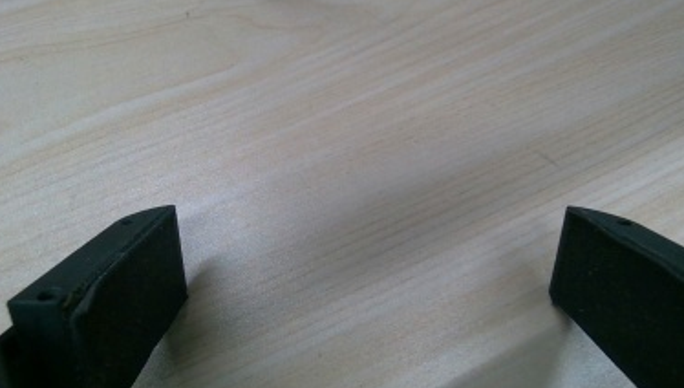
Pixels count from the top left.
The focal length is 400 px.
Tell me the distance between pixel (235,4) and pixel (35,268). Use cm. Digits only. 11
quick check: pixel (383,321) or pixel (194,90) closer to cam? pixel (383,321)
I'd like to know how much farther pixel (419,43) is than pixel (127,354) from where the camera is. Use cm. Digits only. 7
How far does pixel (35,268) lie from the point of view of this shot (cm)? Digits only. 10
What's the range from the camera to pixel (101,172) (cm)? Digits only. 11
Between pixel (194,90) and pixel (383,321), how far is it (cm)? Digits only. 9
